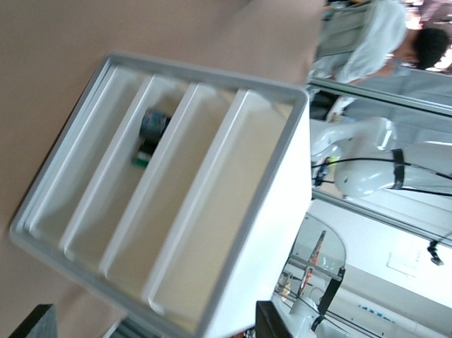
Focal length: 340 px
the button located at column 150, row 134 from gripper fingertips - 32 centimeters
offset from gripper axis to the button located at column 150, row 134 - 3 centimeters left / 10 centimeters up
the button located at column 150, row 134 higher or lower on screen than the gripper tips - higher
